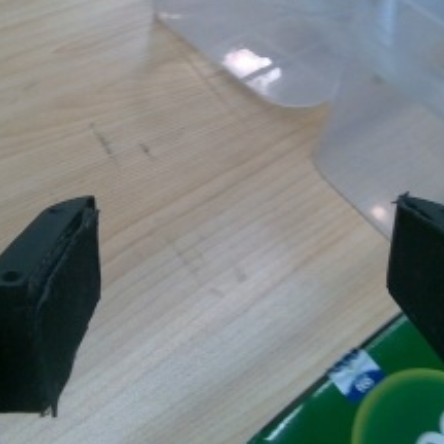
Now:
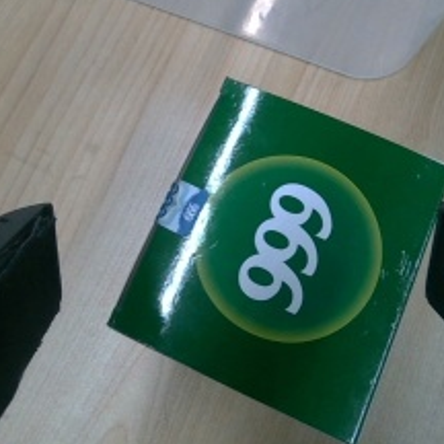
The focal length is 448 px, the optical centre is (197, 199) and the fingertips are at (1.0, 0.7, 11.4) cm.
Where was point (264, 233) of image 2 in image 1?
[427, 443]
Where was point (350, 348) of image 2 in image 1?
out of view
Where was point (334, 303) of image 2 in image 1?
out of view
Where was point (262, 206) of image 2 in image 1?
[431, 416]
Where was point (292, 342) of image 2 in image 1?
out of view
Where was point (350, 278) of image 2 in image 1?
out of view
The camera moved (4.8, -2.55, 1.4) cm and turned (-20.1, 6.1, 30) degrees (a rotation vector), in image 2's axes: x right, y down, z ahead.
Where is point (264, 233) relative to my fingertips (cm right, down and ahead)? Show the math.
In image 1: (427, 443)
Lens distortion: small
Without the rotation = (427, 443) rotated by (20.1, -6.1, -30) degrees = (399, 151)
Parallax in x = 399 - 264 = 135 px
Pixels from centre = 399 - 197 = 202 px
Depth = (focal length × move right - pixels from centre × move ahead) / parallax = (448 × 4.8 - 202 × 1.4) / 135 = (2150.4 - 282.8) / 135 = 1867.6 / 135 = 13.8 cm
Right of the camera = (x - centre x) × depth / focal length = (264 - 197) × 13.8 / 448 = 2.1 cm
Down from the camera = (y - centre y) × depth / focal length = (233 - 199) × 13.8 / 448 = 1.0 cm
Offset = (right, down, depth) - fingertips = (2.1, 1.0, 13.8) - (1.0, 0.7, 11.4) = (1.1, 0.3, 2.4) cm
Would closing now pinch that exact spot? no
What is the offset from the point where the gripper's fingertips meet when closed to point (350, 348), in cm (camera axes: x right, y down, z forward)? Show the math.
In image 1: out of view, so can't triangulate
Estimated depth ≈ 12.6 cm
Right of the camera = (x - centre x) × depth / focal length = (350 - 197) × 12.6 / 448 = 4.3 cm
Down from the camera = (y - centre y) × depth / focal length = (348 - 199) × 12.6 / 448 = 4.2 cm
Offset = (right, down, depth) - fingertips = (4.3, 4.2, 12.6) - (1.0, 0.7, 11.4) = (3.3, 3.5, 1.2) cm
Would closing now pinch that exact spot? no
